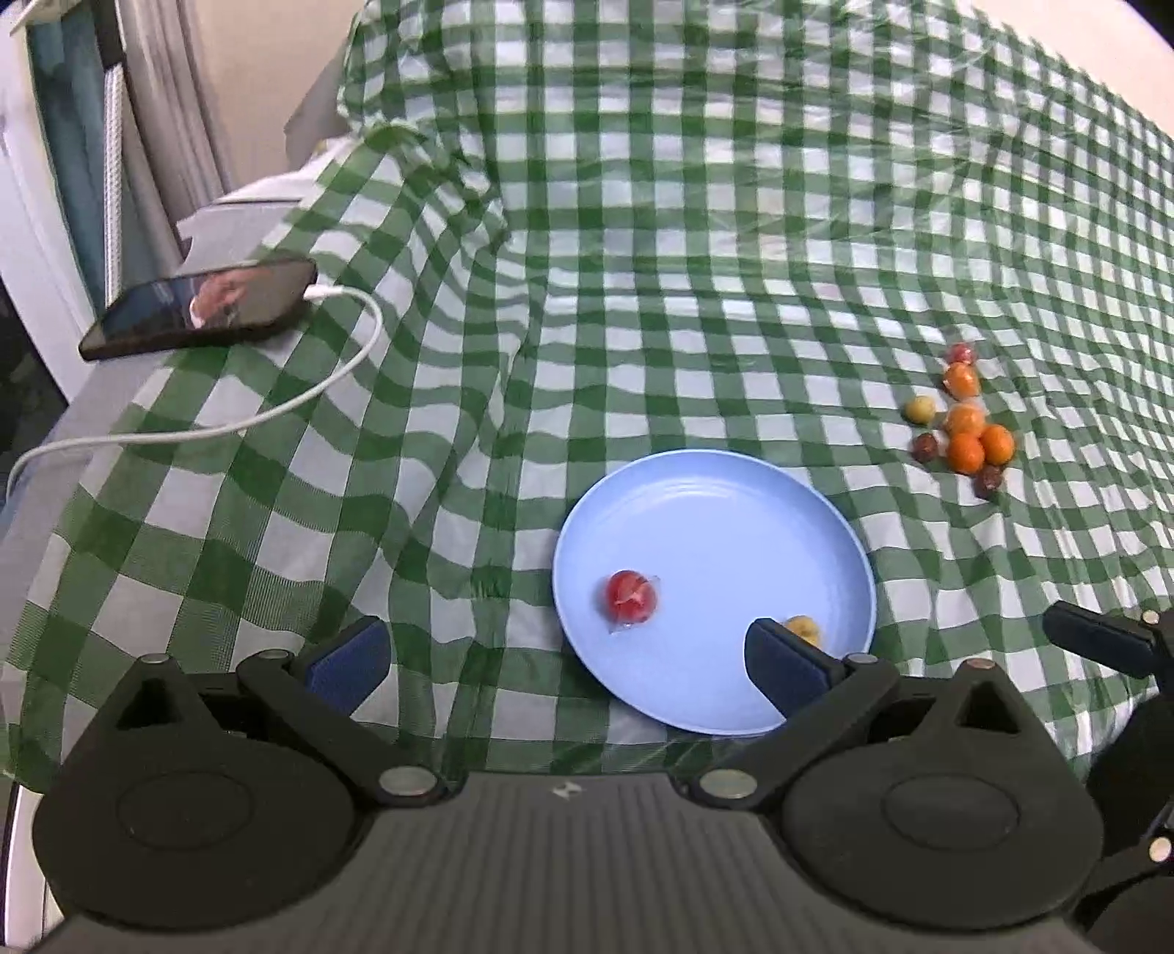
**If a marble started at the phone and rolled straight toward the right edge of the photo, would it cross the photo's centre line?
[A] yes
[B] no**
A

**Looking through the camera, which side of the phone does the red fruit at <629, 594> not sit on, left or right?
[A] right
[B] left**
B

